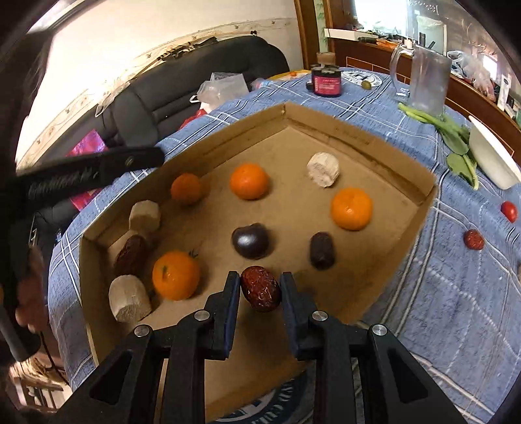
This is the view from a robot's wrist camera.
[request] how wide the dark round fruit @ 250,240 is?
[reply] 1.1 inches
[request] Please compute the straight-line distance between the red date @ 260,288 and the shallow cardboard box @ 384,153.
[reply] 6.4 inches
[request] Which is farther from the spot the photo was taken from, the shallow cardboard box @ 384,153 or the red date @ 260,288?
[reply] the shallow cardboard box
